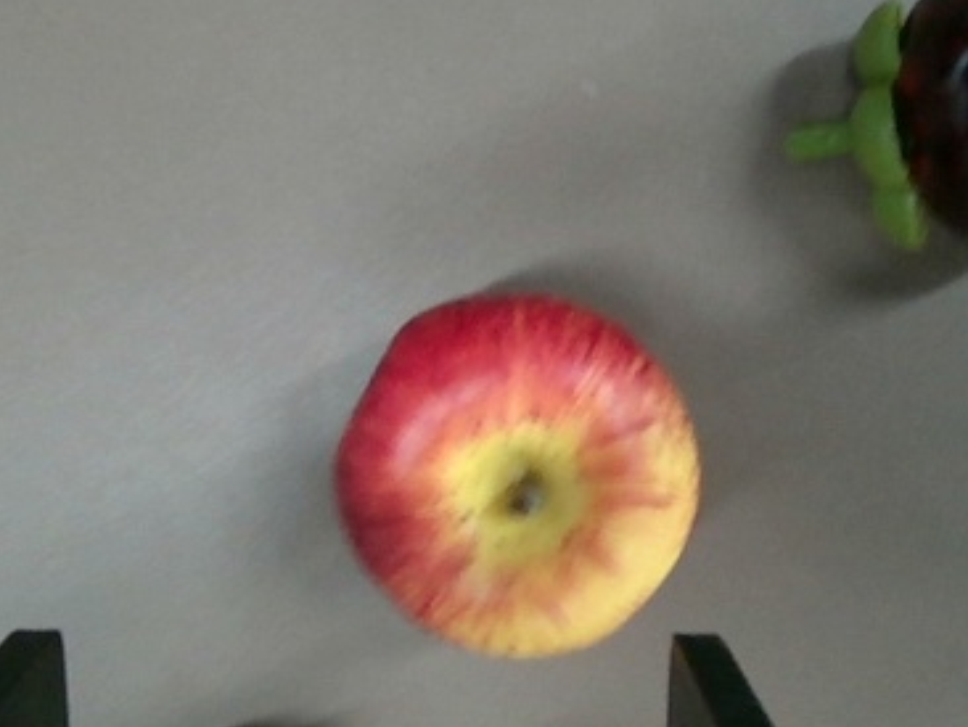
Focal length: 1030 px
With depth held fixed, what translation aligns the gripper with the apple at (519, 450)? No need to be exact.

3cm to the right and 3cm up, roughly.

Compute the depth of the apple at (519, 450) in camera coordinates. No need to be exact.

19cm from the camera.

